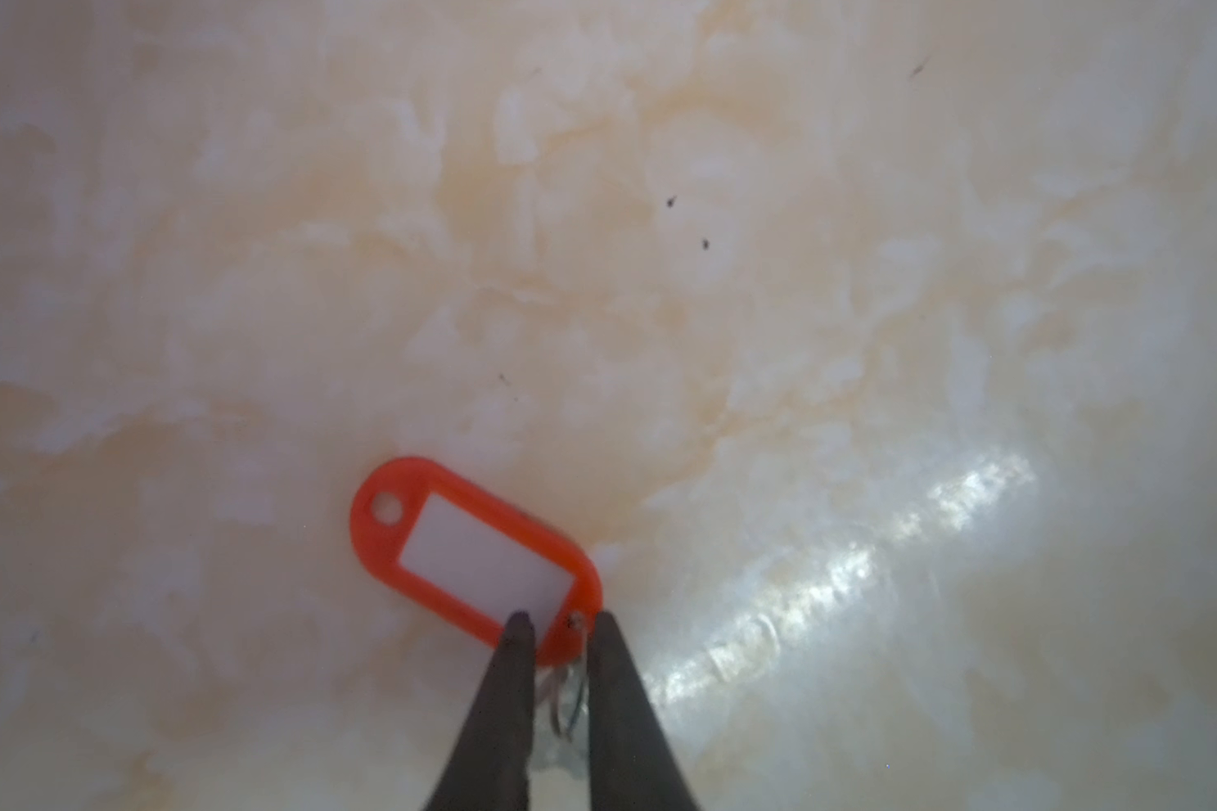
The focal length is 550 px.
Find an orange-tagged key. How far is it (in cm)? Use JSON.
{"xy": [439, 539], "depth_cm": 10.0}
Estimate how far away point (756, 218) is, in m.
0.099
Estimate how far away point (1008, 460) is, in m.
0.102
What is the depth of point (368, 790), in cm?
10.5
